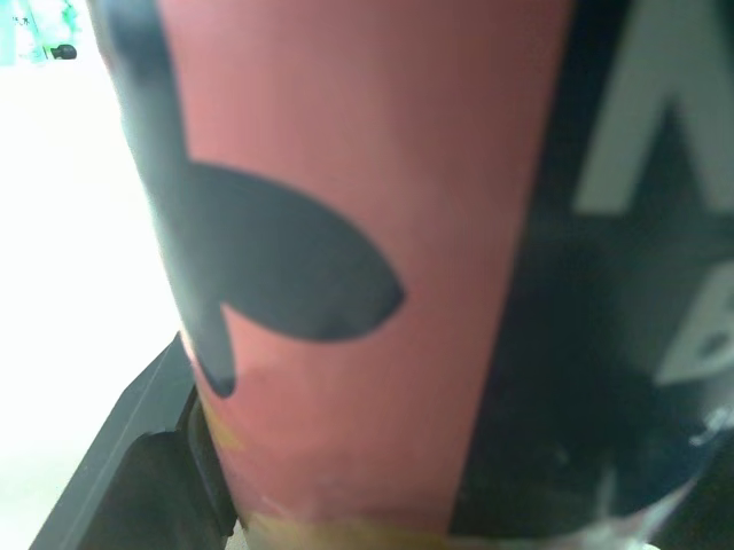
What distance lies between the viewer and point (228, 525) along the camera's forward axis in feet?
0.223

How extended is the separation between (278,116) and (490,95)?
0.019 m

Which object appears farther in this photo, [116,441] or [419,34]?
[116,441]

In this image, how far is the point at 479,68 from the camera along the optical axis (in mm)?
36

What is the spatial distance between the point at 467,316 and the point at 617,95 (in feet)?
0.079

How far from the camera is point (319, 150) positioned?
0.042 m

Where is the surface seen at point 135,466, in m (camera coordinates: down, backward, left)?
(0.025, -0.057, 0.030)

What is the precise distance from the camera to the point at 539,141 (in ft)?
0.127

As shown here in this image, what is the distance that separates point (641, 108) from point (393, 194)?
22 millimetres

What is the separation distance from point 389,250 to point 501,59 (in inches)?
0.76

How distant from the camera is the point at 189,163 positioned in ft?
0.154

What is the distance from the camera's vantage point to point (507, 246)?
43 mm

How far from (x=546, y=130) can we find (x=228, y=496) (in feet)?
0.212

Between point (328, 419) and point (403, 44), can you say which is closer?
point (403, 44)

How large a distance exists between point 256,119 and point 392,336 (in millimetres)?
26

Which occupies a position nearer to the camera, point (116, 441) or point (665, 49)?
point (665, 49)

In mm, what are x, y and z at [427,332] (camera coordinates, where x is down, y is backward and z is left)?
(6, -49, -6)

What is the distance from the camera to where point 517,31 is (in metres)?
0.034

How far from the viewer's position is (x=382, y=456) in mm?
59

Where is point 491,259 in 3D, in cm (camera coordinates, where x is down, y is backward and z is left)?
(-0.1, -4.4, -1.2)

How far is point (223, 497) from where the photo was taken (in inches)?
2.62
